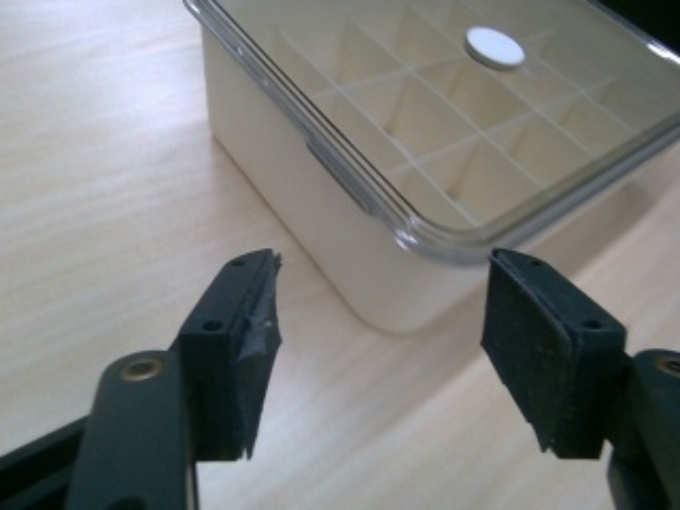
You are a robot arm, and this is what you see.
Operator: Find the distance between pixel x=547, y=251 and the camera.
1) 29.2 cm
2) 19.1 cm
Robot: 1)
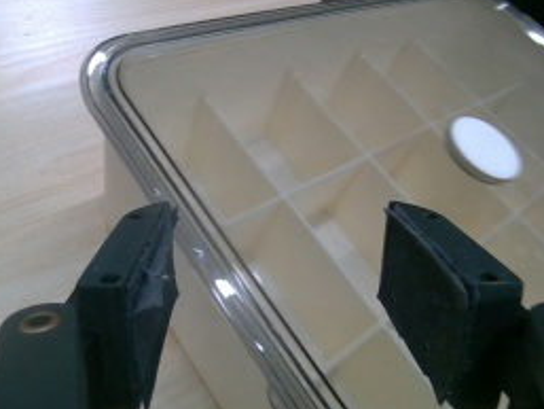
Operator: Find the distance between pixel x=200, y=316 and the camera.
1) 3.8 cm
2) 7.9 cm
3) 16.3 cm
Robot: 3)
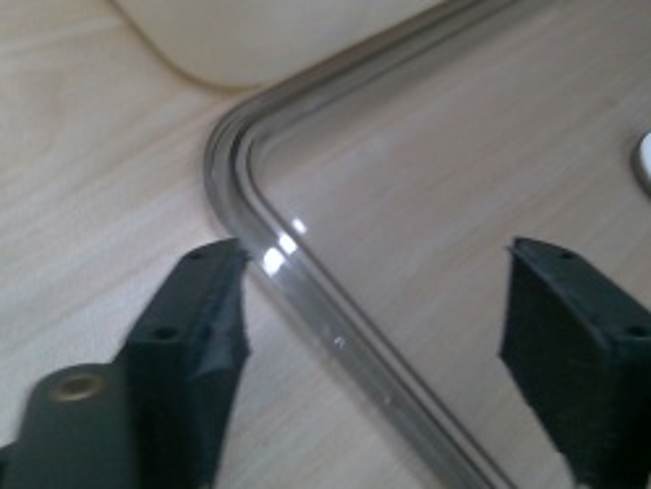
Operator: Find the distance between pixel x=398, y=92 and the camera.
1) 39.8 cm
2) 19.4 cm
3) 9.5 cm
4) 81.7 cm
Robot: 2)
